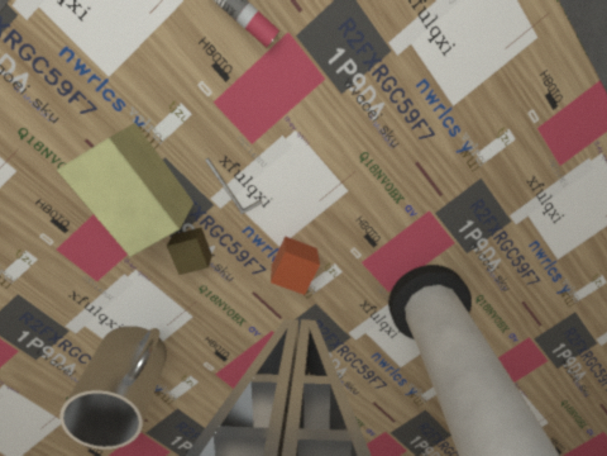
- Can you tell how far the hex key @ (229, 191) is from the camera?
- ~43.0 centimeters.
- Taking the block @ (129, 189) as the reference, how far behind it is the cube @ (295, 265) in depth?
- ~6.8 centimeters.
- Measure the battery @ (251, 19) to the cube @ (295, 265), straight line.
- ~21.9 centimeters.
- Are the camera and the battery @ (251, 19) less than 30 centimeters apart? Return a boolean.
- False
